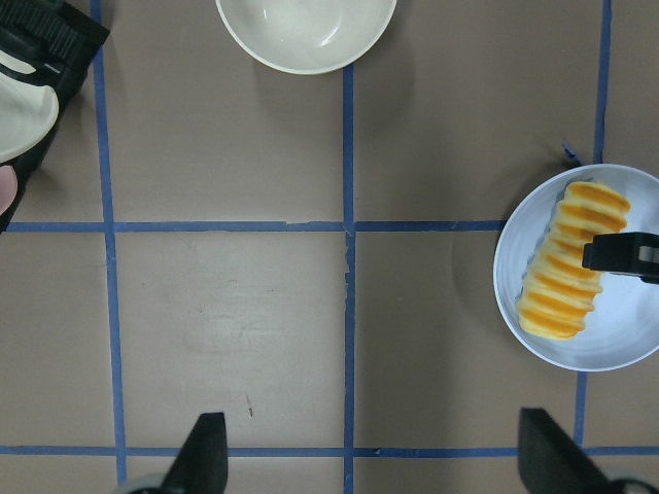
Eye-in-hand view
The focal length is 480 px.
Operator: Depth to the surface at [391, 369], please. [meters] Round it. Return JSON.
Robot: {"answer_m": 0.49}
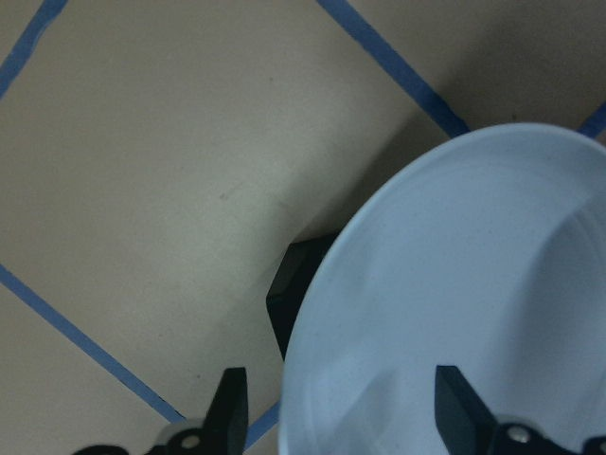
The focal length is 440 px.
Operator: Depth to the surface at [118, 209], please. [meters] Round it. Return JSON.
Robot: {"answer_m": 0.24}
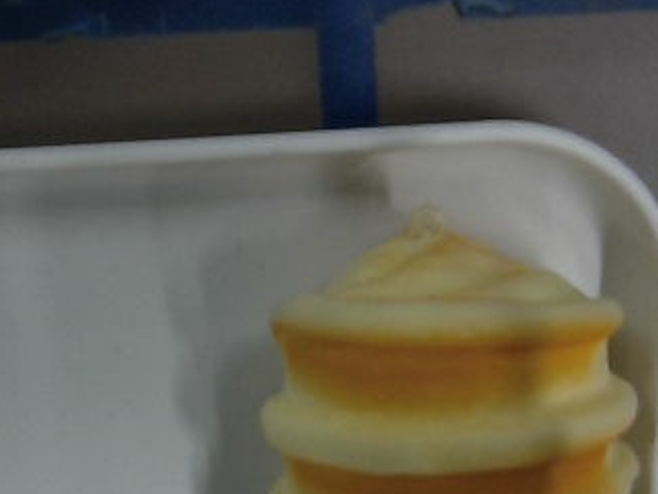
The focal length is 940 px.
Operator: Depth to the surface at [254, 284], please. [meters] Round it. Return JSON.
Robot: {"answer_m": 0.17}
